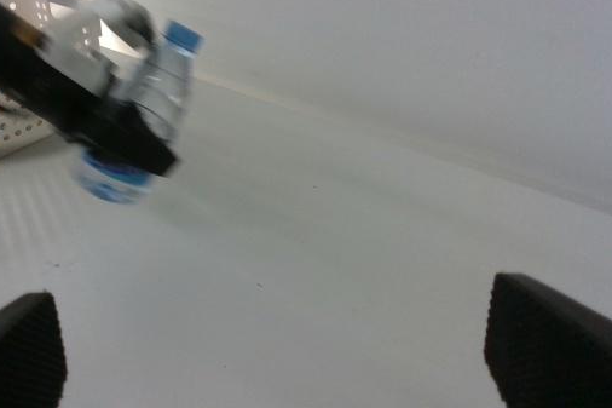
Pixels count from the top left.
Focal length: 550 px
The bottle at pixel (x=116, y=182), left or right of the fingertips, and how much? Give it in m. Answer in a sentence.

The arm's lateral step to align the jaws with the bottle at pixel (x=116, y=182) is 0.126 m to the left.

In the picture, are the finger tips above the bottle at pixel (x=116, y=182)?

No.

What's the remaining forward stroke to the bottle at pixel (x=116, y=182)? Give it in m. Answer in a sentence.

Along where the gripper points, the separation between its tips and the bottle at pixel (x=116, y=182) is 0.338 m.

